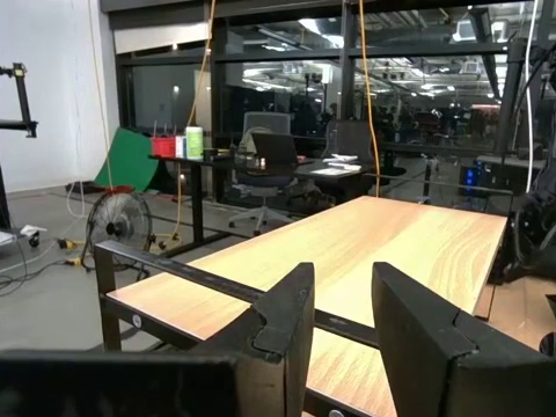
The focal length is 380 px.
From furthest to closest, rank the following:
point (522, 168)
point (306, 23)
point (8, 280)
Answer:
point (306, 23)
point (8, 280)
point (522, 168)

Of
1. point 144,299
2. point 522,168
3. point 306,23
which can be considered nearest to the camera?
point 144,299

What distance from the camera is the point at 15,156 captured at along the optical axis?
3899 millimetres

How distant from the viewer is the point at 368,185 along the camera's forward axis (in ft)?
7.809

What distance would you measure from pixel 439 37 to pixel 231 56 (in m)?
2.204

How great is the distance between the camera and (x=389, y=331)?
8.5 centimetres

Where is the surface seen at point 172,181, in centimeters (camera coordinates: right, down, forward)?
(-123.7, -32.0, 454.9)

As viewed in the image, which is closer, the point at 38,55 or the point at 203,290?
the point at 203,290

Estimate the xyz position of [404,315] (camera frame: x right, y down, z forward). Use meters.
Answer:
(0.026, 0.022, 0.075)

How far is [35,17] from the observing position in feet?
12.889

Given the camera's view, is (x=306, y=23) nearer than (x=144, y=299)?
No

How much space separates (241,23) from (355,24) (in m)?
1.365

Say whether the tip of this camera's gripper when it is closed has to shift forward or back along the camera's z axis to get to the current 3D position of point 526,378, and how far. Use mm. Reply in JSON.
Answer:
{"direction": "back", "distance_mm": 69}

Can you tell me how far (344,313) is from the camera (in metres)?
0.403

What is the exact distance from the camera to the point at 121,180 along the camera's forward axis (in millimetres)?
4588

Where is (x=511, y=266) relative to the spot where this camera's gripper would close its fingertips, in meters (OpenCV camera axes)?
(0.355, 0.074, 0.459)

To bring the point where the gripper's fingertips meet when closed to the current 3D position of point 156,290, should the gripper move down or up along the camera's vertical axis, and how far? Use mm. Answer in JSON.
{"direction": "down", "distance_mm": 75}

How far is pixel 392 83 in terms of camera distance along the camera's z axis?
12.154 feet

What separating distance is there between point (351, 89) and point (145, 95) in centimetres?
268.9

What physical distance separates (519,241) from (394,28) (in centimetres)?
366.1

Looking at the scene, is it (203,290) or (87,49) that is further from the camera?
(87,49)

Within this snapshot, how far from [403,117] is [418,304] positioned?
3932 millimetres

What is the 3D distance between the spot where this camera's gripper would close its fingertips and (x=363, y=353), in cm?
25.9

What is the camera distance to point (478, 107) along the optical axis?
11.059ft

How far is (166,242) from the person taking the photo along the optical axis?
314.9 cm

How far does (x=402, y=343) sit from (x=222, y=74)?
4.600m

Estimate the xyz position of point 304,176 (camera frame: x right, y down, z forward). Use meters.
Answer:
(0.145, -0.172, 2.034)
